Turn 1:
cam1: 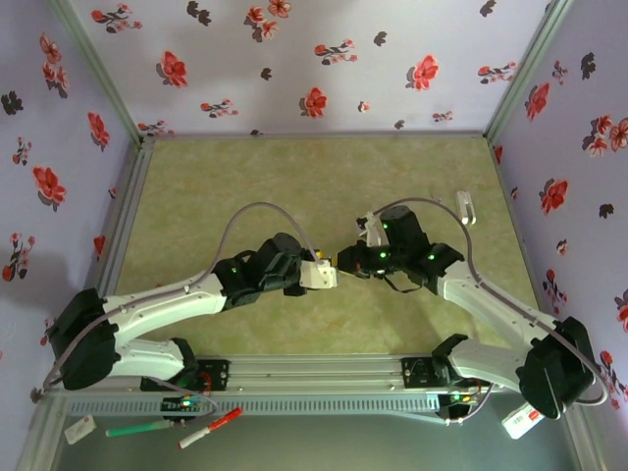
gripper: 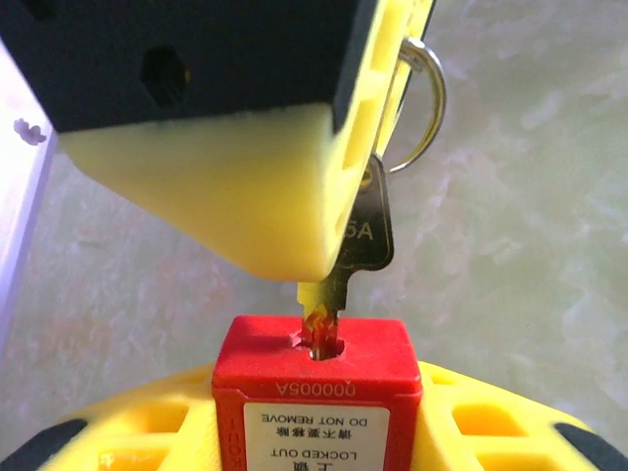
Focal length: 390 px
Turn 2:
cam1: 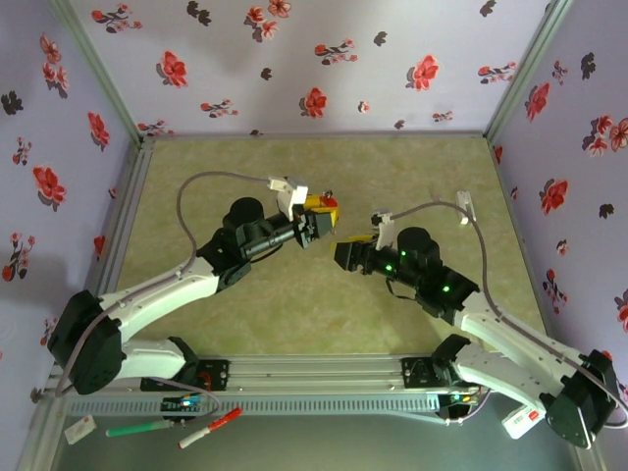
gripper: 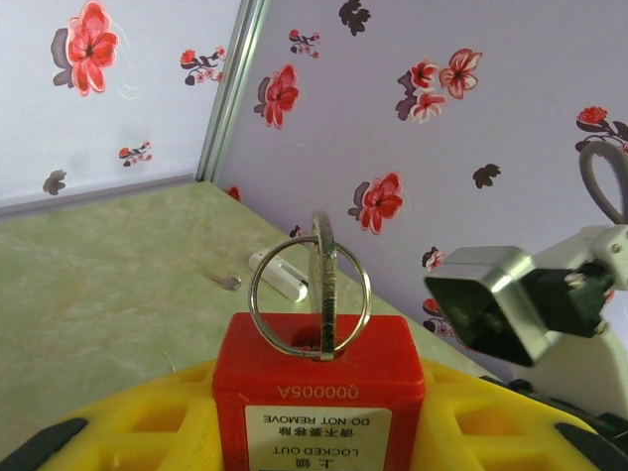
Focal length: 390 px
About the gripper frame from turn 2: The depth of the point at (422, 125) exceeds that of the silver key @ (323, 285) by 55.9cm.
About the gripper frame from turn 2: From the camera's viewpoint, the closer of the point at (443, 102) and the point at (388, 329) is the point at (388, 329).
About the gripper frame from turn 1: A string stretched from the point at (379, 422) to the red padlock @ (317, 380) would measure 1.5cm.
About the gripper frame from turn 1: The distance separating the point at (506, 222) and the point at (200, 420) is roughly 19.9cm.
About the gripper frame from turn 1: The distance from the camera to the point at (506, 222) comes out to 21.4cm.
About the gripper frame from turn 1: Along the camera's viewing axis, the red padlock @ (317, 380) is 6.9cm out.
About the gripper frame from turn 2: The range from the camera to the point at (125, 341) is 42.3cm.
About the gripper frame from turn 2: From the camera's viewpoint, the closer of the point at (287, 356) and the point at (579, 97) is the point at (287, 356).
